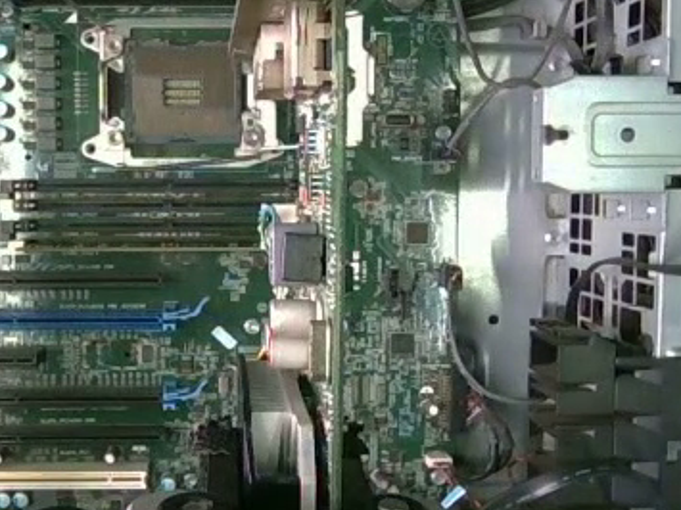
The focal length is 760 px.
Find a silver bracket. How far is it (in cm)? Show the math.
Position in the image: (614, 133)
Edges: (637, 77), (637, 190)
Size in the image = 190 − 77 = 113 px
Real size ≈ 4.7 cm
Depth = focal length × real size ÷ size in the image = 760 × 4.7 ÷ 113 = 31.6 cm
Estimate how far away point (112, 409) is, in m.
0.394
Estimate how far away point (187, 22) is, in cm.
38.4
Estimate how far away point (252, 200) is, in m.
0.389
